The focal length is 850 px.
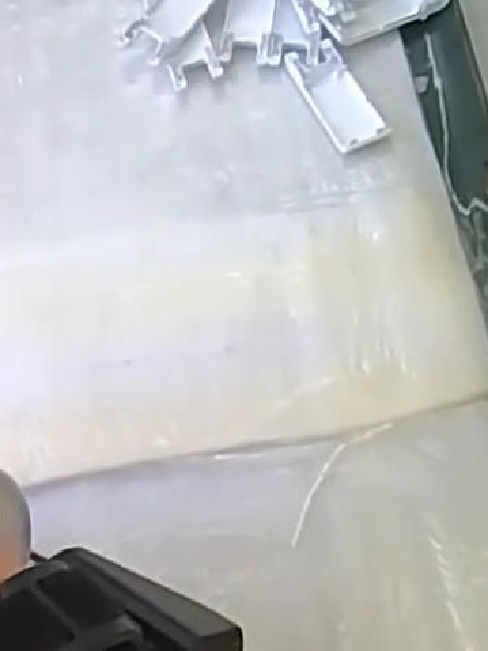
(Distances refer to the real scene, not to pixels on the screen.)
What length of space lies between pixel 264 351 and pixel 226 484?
9.0cm

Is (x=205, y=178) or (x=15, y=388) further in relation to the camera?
(x=205, y=178)

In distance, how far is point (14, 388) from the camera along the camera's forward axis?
21.51 inches

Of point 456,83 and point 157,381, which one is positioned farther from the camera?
point 456,83

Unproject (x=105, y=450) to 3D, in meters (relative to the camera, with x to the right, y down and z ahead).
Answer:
(-0.086, 0.077, 0.528)

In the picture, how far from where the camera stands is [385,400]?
1.757 feet

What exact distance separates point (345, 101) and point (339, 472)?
294 millimetres

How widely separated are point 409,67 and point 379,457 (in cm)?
31.8

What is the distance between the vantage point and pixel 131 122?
25.53 inches

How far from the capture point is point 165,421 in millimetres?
536

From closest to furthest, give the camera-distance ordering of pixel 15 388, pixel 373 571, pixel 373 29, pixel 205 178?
1. pixel 373 571
2. pixel 15 388
3. pixel 205 178
4. pixel 373 29

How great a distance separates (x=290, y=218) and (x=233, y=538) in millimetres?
228

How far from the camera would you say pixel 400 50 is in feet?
2.205

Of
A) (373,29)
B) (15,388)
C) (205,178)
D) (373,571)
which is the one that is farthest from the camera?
(373,29)

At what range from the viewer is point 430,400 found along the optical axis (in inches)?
21.04

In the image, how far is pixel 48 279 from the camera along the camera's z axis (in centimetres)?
58.5

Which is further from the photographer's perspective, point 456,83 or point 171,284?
point 456,83

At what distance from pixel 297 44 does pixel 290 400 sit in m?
0.302

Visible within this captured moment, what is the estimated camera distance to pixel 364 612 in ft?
1.593

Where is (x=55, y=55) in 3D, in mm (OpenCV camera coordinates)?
(-153, -219, 685)

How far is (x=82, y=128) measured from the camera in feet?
2.121

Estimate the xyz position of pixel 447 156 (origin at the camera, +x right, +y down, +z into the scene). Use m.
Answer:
(0.150, -0.124, 0.624)

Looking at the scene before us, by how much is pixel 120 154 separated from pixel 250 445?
0.247 metres
